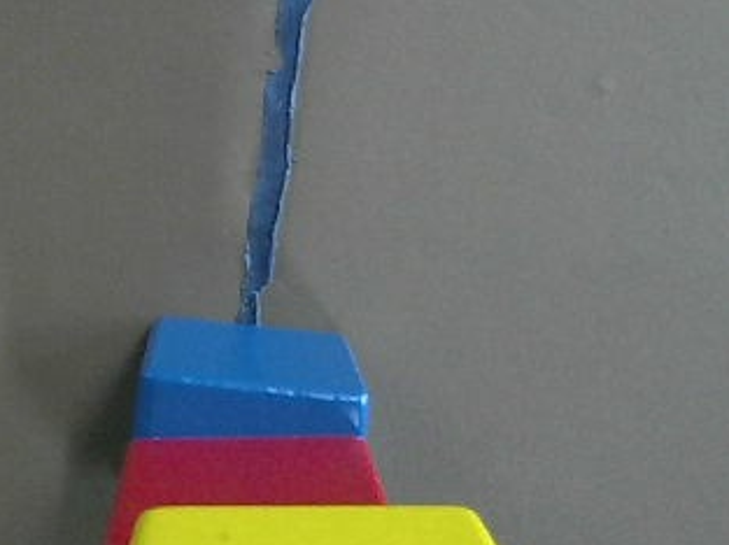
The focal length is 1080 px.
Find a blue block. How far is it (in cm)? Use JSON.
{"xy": [215, 380], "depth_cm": 23.2}
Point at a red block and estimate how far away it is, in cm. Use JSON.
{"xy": [168, 469], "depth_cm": 21.2}
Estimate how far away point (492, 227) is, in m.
0.280
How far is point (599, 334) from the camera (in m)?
0.282
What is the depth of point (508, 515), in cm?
28.4
